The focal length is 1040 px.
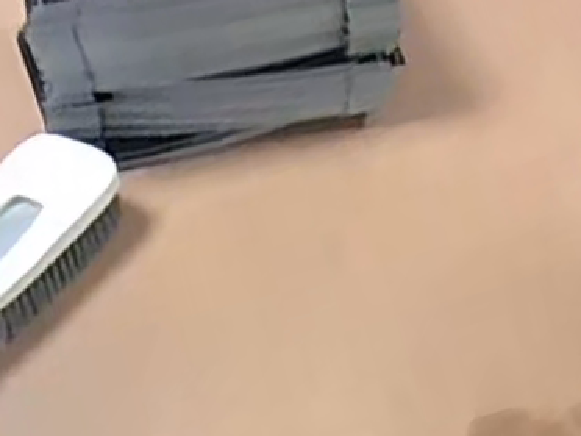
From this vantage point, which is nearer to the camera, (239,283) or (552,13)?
(239,283)

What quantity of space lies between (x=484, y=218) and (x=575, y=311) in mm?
65

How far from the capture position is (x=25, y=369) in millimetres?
411

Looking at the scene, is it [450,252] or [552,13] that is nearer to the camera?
[450,252]

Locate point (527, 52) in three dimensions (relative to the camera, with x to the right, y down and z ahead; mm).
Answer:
(124, -86, 552)

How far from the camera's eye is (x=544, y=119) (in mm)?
512

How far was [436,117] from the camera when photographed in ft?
1.70

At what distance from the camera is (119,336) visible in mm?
422

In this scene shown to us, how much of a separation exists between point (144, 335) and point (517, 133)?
0.682ft

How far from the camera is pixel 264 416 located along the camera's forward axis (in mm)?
393

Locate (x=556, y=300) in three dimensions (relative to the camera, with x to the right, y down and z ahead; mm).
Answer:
(111, 34, 430)

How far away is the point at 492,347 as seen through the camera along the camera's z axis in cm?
41.3

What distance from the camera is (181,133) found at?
506 millimetres

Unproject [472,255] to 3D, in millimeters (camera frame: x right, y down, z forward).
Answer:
(79, 16, 452)

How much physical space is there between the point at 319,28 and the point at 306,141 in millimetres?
57

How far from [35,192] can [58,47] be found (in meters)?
0.06

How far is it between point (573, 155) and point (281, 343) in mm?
176

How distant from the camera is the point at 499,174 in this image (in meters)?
0.49

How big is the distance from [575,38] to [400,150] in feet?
0.43

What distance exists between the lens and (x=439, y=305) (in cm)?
43.0
